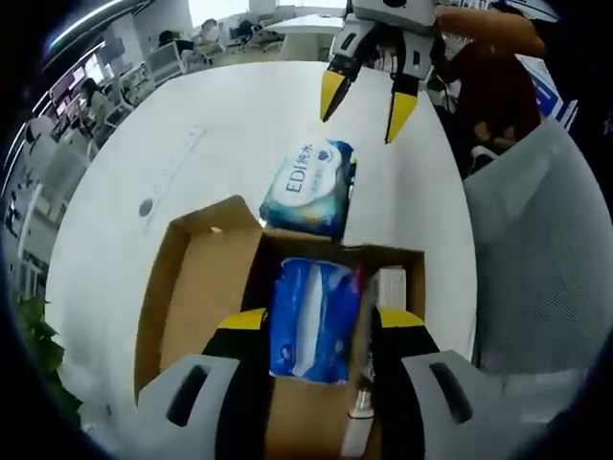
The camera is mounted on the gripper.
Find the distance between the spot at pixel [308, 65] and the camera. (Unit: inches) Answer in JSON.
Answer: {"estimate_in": 22.0}
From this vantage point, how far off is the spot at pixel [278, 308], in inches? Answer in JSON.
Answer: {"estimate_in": 7.2}
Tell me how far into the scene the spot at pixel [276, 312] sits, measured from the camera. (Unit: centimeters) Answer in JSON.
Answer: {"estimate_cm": 18.2}
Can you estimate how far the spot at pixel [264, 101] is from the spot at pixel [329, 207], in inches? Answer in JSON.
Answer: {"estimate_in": 14.9}
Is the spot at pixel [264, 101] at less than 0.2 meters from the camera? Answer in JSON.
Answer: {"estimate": false}
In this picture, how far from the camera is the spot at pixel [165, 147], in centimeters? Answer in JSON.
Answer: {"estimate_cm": 36.5}
